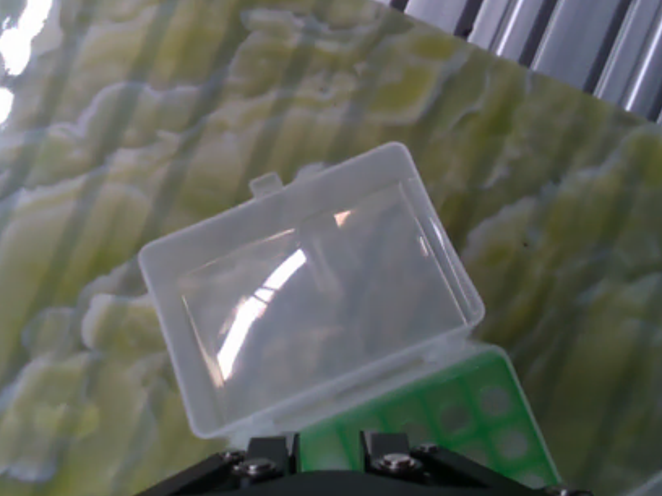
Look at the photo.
1. Estimate how far from the lens the surface at 377,420 is. I need it in mm. No need to be exact. Don't use digits.
Two hundred seventy-seven millimetres
2. Estimate how far from the lens the surface at 125,196 is. I need it in mm. No need to be exact. Don't use digits.
Four hundred twelve millimetres
3. Estimate how far from the lens the surface at 174,128 is. I need it in mm. No need to be exact. Don't use digits.
Four hundred twelve millimetres
4. Estimate how far from the lens the surface at 349,119 is. I need it in mm. No need to be exact. Don't use digits.
Four hundred twelve millimetres
5. Estimate how far from the lens the surface at 221,349 is. I need it in mm. No need to be exact. Don't use digits.
Four hundred ten millimetres
